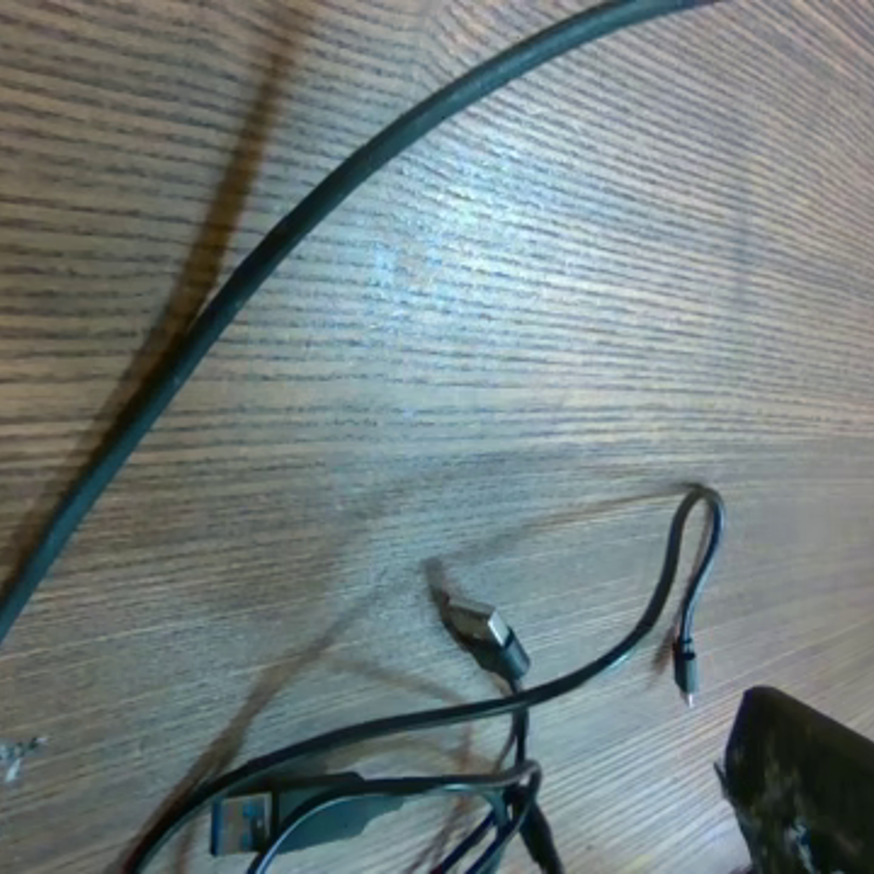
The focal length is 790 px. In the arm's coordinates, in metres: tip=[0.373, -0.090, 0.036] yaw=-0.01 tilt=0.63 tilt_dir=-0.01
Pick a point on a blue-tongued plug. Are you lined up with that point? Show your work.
Blue-tongued plug: pixel (243, 824)
Spot straight below the gripper: (181, 528)
Gap right in the picture ≈ 0.007 m
Gap up in the picture ≈ -0.078 m
Picture right, in the arm's axes = (cos(yaw), sin(yaw)) = (cos(-0.01), sin(-0.01)) = (1.000, -0.010)
Picture up, in the arm's axes = (-sin(yaw), cos(yaw)) = (0.010, 1.000)
Move = gap right · picture right + gap up · picture up = 0.007 · (1.000, -0.010) + (-0.078) · (0.010, 1.000) = (0.006, -0.078) m
Target = tip + move = (0.373, -0.090) + (0.006, -0.078) = (0.379, -0.168) m
Distance to move = √(0.006² + (-0.078)²) = 0.078 m
Lined up (within 0.02 m)? 0.078 ≥ 0.02, so no
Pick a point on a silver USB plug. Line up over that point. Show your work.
Silver USB plug: pixel (486, 637)
Spot straight below the gripper: (181, 528)
Gap right in the picture ≈ 0.073 m
Gap up in the picture ≈ -0.055 m
Picture right, in the arm's axes = (cos(yaw), sin(yaw)) = (cos(-0.01), sin(-0.01)) = (1.000, -0.010)
Picture up, in the arm's axes = (-sin(yaw), cos(yaw)) = (0.010, 1.000)
Move = gap right · picture right + gap up · picture up = 0.073 · (1.000, -0.010) + (-0.055) · (0.010, 1.000) = (0.072, -0.056) m
Target = tip + move = (0.373, -0.090) + (0.072, -0.056) = (0.445, -0.146) m
Distance to move = √(0.072² + (-0.056)²) = 0.091 m
Already lined up (within 0.02 m)? 0.091 ≥ 0.02, so no
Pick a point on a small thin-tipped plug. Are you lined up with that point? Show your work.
Small thin-tipped plug: pixel (685, 673)
Spot straight below the gripper: (181, 528)
Gap right in the picture ≈ 0.191 m
Gap up in the picture ≈ -0.136 m
Picture right, in the arm's axes = (cos(yaw), sin(yaw)) = (cos(-0.01), sin(-0.01)) = (1.000, -0.010)
Picture up, in the arm's axes = (-sin(yaw), cos(yaw)) = (0.010, 1.000)
Move = gap right · picture right + gap up · picture up = 0.191 · (1.000, -0.010) + (-0.136) · (0.010, 1.000) = (0.190, -0.138) m
Target = tip + move = (0.373, -0.090) + (0.190, -0.138) = (0.563, -0.228) m
Distance to move = √(0.190² + (-0.138)²) = 0.235 m
Lined up (within 0.02 m)? 0.235 ≥ 0.02, so no
